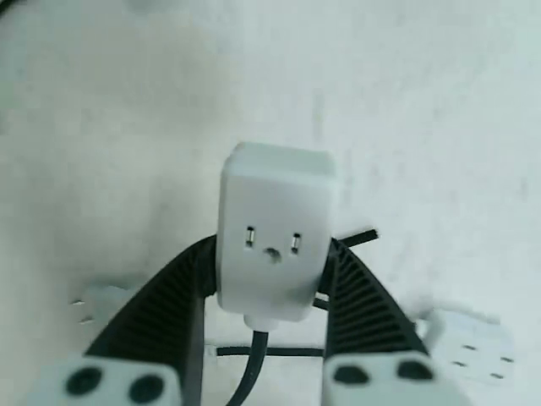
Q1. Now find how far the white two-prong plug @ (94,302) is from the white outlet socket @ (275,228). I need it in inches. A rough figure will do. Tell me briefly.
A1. Around 7 inches, point to point.

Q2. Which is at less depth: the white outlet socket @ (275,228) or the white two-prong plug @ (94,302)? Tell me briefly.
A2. The white outlet socket, I think.

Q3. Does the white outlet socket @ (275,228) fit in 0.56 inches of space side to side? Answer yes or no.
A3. no

